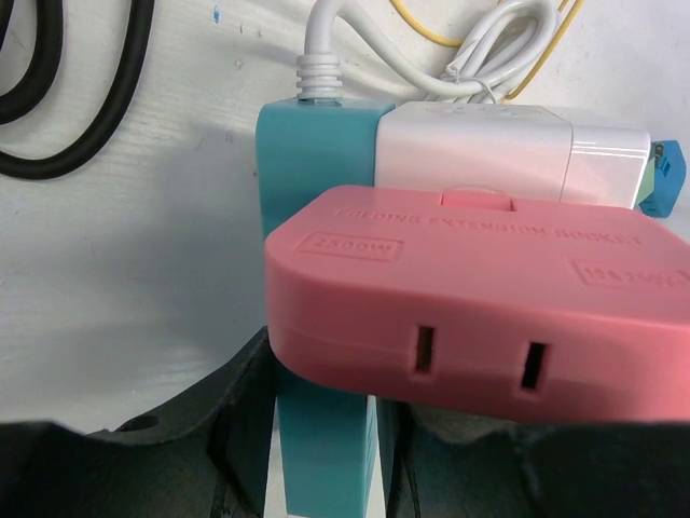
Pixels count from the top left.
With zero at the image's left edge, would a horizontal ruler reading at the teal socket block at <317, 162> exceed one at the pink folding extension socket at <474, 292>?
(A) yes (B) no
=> (B) no
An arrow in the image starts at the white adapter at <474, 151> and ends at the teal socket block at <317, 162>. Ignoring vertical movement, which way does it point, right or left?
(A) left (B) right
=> (A) left
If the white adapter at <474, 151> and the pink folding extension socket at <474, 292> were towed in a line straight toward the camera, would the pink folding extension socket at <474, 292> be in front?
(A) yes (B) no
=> (A) yes
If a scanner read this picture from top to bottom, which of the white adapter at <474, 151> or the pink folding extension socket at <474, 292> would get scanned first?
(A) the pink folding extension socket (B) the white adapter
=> (B) the white adapter
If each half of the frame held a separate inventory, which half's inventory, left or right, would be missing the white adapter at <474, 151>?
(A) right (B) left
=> (B) left
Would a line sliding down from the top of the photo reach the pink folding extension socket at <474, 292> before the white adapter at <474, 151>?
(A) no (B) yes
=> (A) no
